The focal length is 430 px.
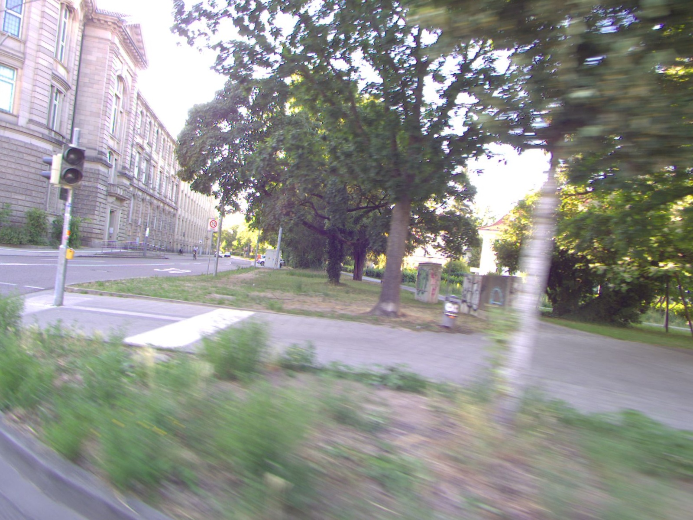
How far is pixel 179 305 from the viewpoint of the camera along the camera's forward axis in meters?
10.3

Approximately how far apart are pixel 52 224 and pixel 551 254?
3325 centimetres

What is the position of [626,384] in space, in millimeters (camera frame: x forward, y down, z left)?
(6957, 1907, -4442)

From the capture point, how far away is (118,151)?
3817 cm

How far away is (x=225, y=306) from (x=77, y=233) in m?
25.0

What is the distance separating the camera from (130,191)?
4379cm

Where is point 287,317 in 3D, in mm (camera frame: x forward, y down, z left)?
(9960, 1312, 1387)

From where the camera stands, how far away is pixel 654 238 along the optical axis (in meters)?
13.1

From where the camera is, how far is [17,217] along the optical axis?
2566cm

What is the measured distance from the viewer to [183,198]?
233 feet

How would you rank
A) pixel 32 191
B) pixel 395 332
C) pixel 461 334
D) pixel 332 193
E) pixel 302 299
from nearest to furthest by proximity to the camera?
1. pixel 395 332
2. pixel 461 334
3. pixel 302 299
4. pixel 332 193
5. pixel 32 191

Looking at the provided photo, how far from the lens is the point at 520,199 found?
22.3 m

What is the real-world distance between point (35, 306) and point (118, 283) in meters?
5.16

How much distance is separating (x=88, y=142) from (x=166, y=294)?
27309 millimetres

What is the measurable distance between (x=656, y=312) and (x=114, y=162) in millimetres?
44926

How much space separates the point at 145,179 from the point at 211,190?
32145 millimetres

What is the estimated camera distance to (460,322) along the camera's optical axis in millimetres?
12255

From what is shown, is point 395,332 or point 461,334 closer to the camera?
point 395,332

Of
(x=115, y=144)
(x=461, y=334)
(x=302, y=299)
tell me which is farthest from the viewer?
(x=115, y=144)

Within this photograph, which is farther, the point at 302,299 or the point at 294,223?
the point at 294,223

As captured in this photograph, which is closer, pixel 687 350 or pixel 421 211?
pixel 687 350

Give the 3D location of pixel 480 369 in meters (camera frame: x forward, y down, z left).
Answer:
(6.67, 1.64, -2.06)

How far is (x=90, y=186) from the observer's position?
3257 centimetres
